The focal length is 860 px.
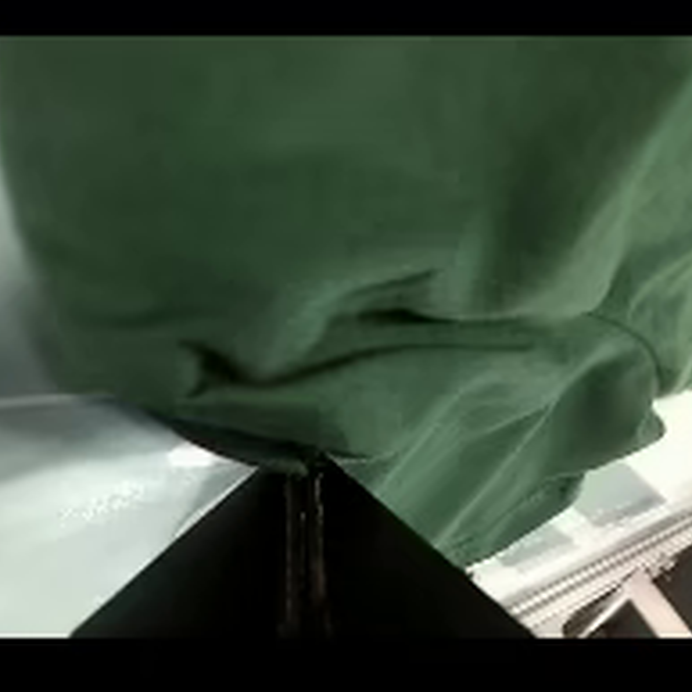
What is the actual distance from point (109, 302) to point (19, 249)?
0.02m

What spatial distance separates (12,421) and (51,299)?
0.078 feet

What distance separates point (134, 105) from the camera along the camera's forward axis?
0.330 ft

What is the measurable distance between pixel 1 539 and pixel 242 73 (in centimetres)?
9.3

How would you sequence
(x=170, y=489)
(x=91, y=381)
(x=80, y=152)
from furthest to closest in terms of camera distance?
(x=170, y=489) > (x=91, y=381) > (x=80, y=152)

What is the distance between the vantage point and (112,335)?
0.13 meters

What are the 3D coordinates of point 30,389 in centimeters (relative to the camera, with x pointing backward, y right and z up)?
(-12.6, -4.7, -0.6)

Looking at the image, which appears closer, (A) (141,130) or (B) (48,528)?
(A) (141,130)

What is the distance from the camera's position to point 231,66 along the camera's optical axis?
0.340 ft

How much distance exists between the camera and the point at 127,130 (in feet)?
0.34

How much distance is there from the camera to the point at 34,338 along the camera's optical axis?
0.12 meters

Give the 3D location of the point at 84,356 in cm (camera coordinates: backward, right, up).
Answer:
(-12.8, -3.9, -0.2)

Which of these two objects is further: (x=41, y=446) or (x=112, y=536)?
(x=112, y=536)

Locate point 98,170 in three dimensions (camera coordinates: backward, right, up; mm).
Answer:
(-105, -30, 22)

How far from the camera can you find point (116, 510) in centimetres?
16.2

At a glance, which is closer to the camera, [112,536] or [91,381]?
[91,381]

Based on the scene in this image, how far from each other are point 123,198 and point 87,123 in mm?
13

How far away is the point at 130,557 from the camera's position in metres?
0.18

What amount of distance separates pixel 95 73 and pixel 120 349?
4.8cm

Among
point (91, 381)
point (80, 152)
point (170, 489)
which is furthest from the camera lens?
point (170, 489)

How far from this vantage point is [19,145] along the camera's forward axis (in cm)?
9.8

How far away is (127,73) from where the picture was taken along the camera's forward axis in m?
0.10
